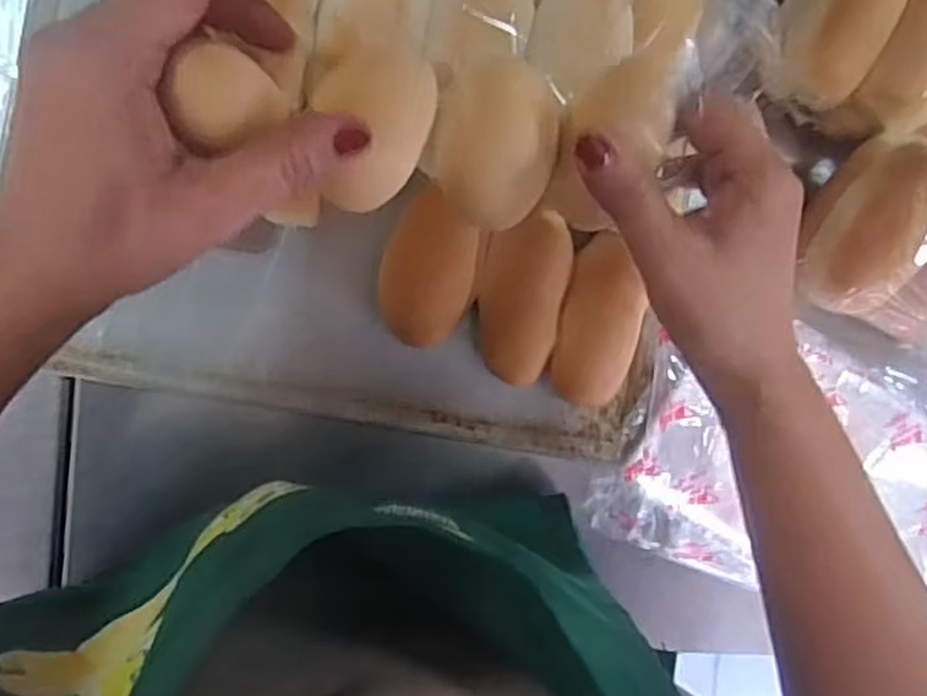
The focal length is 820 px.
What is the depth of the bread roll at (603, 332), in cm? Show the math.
Opposite edges: (621, 240), (577, 407)
Actual size ≈ 8.8 cm
Size in the image = √((621 - 577)² + (407 - 240)²) = 173 px
Distance from the camera = focal length · actual size / size in the image = 820 · 8.8 / 173 = 41.7 cm
